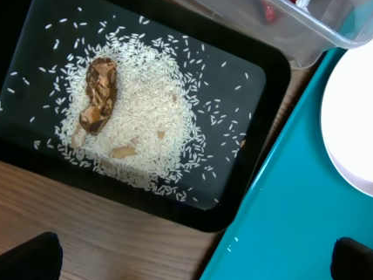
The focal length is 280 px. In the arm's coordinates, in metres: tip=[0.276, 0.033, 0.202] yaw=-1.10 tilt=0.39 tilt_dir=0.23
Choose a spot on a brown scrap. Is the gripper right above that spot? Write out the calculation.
Brown scrap: at (99, 94)
Spot straight below the gripper: (177, 164)
Offset right in the picture ≈ -0.074 m
Offset up in the picture ≈ 0.069 m
Picture right, in the arm's axes = (cos(yaw), sin(yaw)) = (cos(-1.10), sin(-1.10)) = (0.454, -0.891)
Picture up, in the arm's axes = (-sin(yaw), cos(yaw)) = (0.891, 0.454)
Move = offset right × picture right + offset up × picture up = -0.074 × (0.454, -0.891) + 0.069 × (0.891, 0.454) = (0.028, 0.097) m
Goal = tip + move = (0.276, 0.033) + (0.028, 0.097) = (0.304, 0.130) m
Length of the move = √(0.028² + 0.097²) = 0.101 m
Lined up (within 0.02 m)? 0.101 ≥ 0.02, so no
